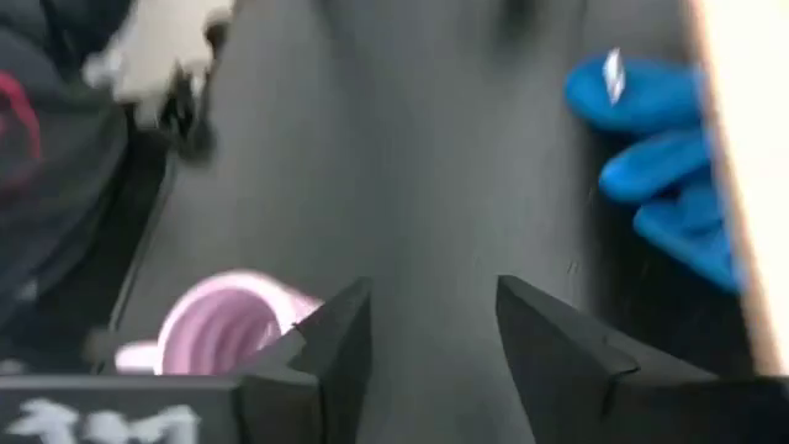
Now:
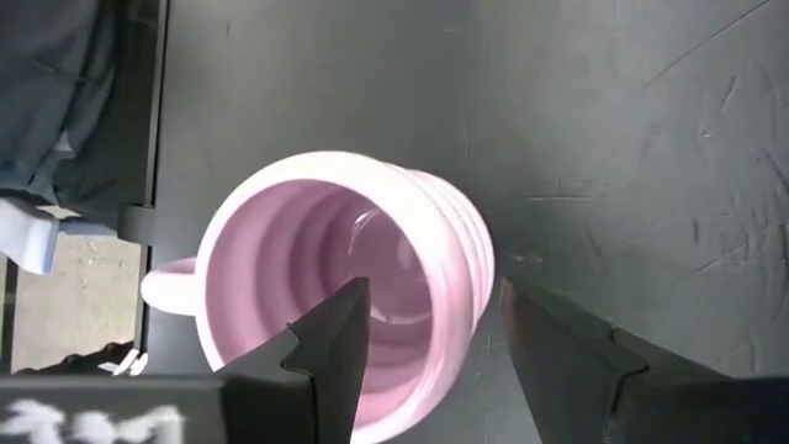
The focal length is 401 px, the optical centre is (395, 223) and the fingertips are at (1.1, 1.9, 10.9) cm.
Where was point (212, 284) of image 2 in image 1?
[169, 346]
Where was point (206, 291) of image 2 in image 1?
[165, 349]
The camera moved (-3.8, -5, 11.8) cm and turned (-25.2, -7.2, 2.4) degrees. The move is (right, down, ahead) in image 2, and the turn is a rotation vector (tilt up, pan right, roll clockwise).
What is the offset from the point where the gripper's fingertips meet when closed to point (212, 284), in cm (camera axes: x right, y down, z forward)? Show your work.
Same point in image 1: (169, 346)
Lens distortion: small
With the camera's turn undone = (169, 346) rotated by (25.2, 7.2, -2.4) degrees = (240, 171)
Parallax in y = 171 - 284 = -113 px
Pixels from centre = 171 - 223 = -52 px
Depth = (focal length * move down - pixels from centre * move ahead) / parallax = (401 * (-5) - (-52) * 11.8) / (-113) = (-2005 - (-613.6)) / (-113) = -1391.4 / (-113) = 12.3 cm
Right of the camera = (x - centre x) * depth / focal length = (212 - 395) * 12.3 / 401 = -5.6 cm
Down from the camera = (y - centre y) * depth / focal length = (284 - 223) * 12.3 / 401 = 1.9 cm
Offset = (right, down, depth) - fingertips = (-5.6, 1.9, 12.3) - (1.1, 1.9, 10.9) = (-6.7, 0.0, 1.4) cm
If I closed now, would that point be between the fingertips? no
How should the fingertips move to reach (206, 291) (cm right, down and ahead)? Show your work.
Same point in image 1: (165, 349)
Lens distortion: small
With the camera's turn undone = (165, 349) rotated by (25.2, 7.2, -2.4) degrees = (237, 174)
Parallax in y = 174 - 291 = -117 px
Pixels from centre = 174 - 223 = -49 px
Depth = (focal length * move down - pixels from centre * move ahead) / parallax = (401 * (-5) - (-49) * 11.8) / (-117) = (-2005 - (-578.2)) / (-117) = -1426.8 / (-117) = 12.2 cm
Right of the camera = (x - centre x) * depth / focal length = (206 - 395) * 12.2 / 401 = -5.8 cm
Down from the camera = (y - centre y) * depth / focal length = (291 - 223) * 12.2 / 401 = 2.1 cm
Offset = (right, down, depth) - fingertips = (-5.8, 2.1, 12.2) - (1.1, 1.9, 10.9) = (-6.9, 0.2, 1.3) cm
If I closed now, would that point be between the fingertips? no
